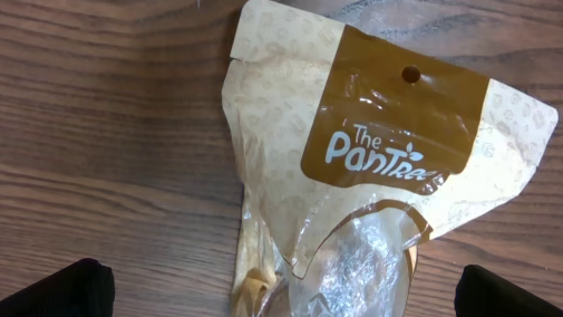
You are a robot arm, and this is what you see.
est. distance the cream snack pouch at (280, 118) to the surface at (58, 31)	13 centimeters
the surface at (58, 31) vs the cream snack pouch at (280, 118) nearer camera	The cream snack pouch at (280, 118)
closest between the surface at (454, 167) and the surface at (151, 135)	The surface at (454, 167)
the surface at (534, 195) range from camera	21 centimeters
